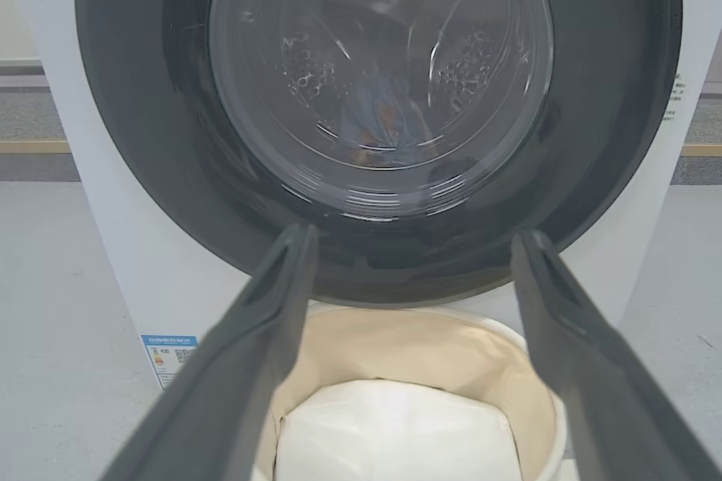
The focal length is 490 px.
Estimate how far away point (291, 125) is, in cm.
47.9
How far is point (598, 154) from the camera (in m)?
0.434
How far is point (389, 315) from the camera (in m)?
0.552
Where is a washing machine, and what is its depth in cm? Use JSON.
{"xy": [376, 28], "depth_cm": 43.5}
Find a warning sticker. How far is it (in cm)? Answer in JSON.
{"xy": [170, 350], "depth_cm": 58.6}
